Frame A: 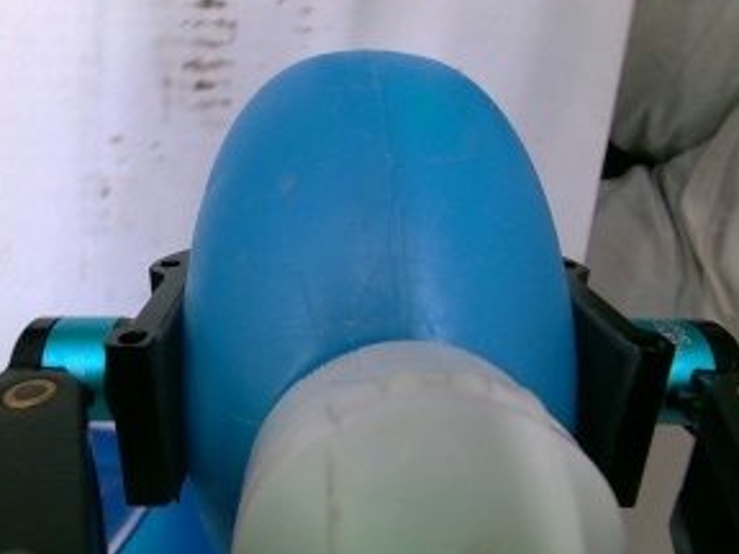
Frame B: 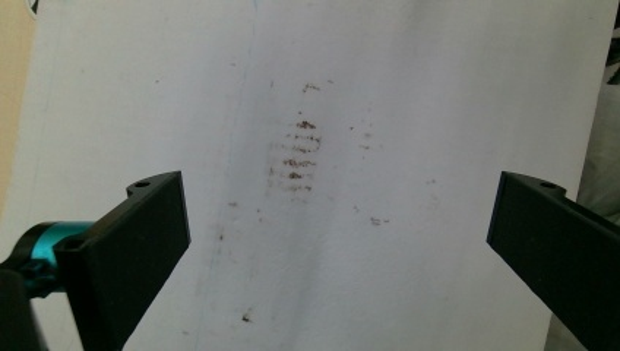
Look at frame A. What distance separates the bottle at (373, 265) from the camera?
about 79mm
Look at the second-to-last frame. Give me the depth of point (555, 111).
about 335mm
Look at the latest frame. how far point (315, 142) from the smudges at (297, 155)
about 19mm
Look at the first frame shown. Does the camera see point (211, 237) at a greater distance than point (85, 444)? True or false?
true
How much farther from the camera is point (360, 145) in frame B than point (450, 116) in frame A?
184mm
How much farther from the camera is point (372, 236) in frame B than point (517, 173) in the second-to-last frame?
181mm
